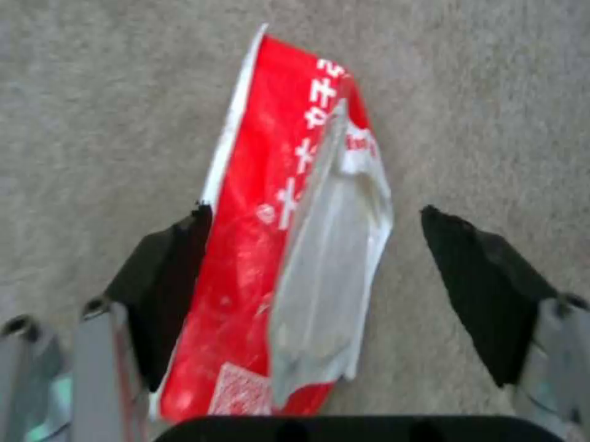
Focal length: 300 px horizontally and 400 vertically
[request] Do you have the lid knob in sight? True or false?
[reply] False.
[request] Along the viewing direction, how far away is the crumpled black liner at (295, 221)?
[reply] Can't see any crumpled black liner.
[request] What is the depth value of pixel (505, 275)?
[reply] 8.6 cm.
[request] At which pixel can you see the wrapper, and how far away, in cm?
[reply] (246, 246), 15.8 cm
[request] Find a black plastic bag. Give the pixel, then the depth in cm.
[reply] Not in this picture.
